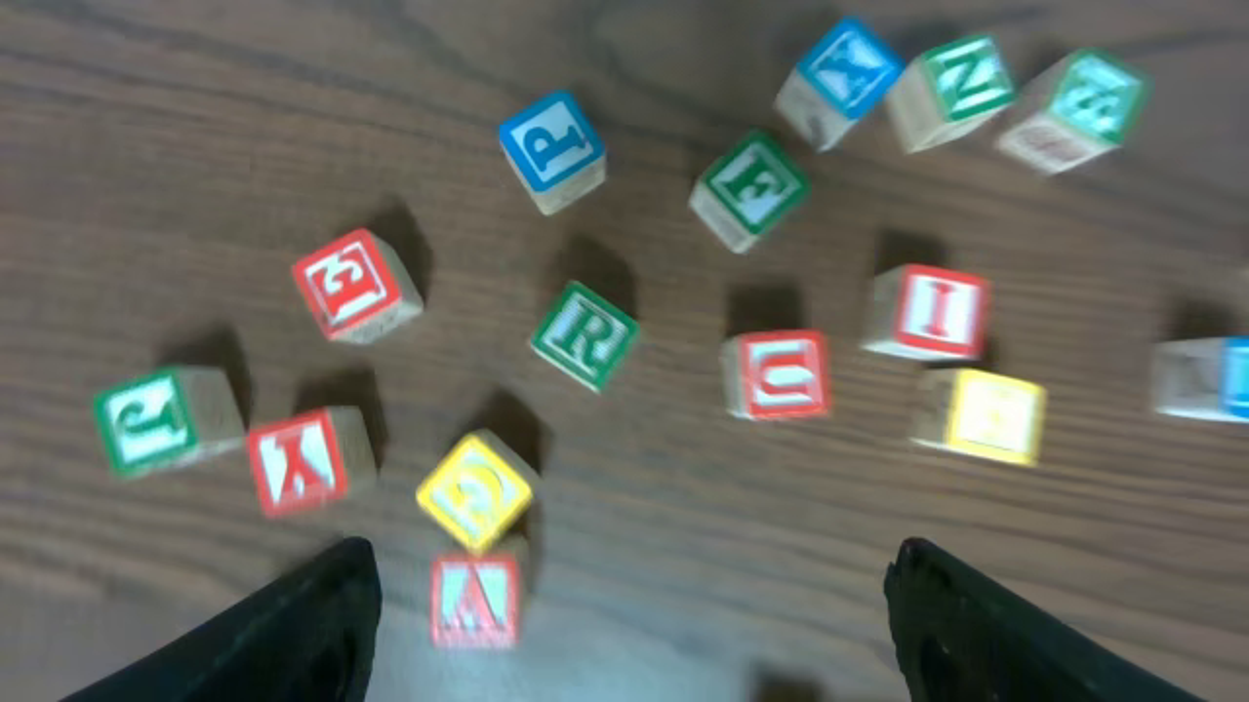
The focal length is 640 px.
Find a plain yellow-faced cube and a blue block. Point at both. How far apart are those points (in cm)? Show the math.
Plain yellow-faced cube: pixel (982, 408), depth ≈ 22.9 cm
Blue block: pixel (549, 137), depth ≈ 22.7 cm
Gap across the image ≈ 18.5 cm
Depth gap = 22.9 - 22.7 = 0.2 cm
Total distance = sqrt(gap across the image^2 + depth gap^2) = sqrt(18.5^2 + 0.2^2) = 18.5 cm
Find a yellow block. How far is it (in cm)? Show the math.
Location: (475, 494)
Edge pixels: (444, 528), (507, 458)
Span in the image = sqrt((507 - 444)^2 + (528 - 458)^2) = 94 px
Real span ≈ 3.2 cm
Distance = focal length * real span / span in the image = 640 * 3.2 / 94 = 21.8 cm
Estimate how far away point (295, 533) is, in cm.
24.5
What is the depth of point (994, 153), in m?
0.266
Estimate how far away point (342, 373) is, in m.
0.249
